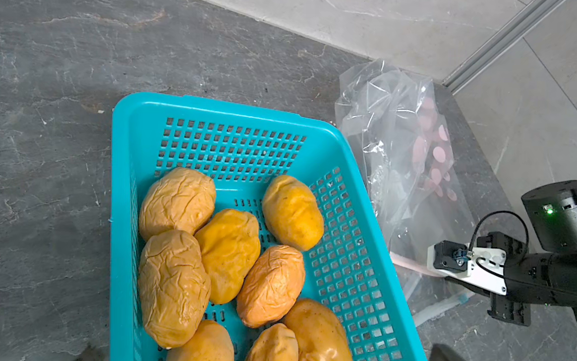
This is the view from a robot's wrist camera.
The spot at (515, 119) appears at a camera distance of 837 mm.
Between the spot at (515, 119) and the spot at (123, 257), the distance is 912 mm.
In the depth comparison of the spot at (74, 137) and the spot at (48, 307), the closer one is the spot at (48, 307).
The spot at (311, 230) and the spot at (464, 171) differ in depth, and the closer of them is the spot at (311, 230).
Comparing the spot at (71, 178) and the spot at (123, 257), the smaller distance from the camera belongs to the spot at (123, 257).
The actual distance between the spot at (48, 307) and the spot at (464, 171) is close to 756 mm.
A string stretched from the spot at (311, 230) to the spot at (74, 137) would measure 277 mm.
